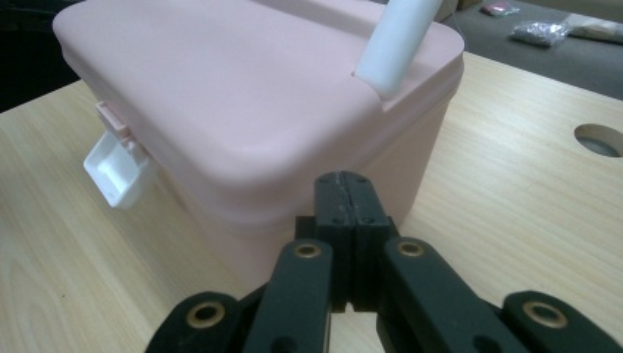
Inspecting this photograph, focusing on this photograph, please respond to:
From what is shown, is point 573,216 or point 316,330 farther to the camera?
point 573,216

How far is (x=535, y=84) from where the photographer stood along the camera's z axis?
1.258 feet

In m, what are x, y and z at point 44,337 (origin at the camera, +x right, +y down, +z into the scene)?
(-0.181, 0.109, 0.216)

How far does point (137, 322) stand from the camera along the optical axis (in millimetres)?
220

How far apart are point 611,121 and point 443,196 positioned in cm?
22.2

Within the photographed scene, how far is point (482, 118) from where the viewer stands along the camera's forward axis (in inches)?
13.66

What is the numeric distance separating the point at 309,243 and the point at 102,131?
37.1cm

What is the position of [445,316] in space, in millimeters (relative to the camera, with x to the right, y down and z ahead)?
(22, 23, 51)

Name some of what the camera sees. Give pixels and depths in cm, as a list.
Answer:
- latch (116, 172): 16.9 cm

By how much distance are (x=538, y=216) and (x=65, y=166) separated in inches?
17.42

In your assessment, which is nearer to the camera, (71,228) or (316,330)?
(316,330)

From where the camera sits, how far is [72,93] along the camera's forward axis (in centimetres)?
40.3

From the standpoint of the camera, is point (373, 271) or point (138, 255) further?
point (138, 255)

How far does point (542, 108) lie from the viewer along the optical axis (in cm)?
35.4

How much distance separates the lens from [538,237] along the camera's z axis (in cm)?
25.1

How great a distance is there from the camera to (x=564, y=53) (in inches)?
65.11

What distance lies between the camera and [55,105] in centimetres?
38.9

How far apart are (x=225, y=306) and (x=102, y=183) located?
5.82 inches
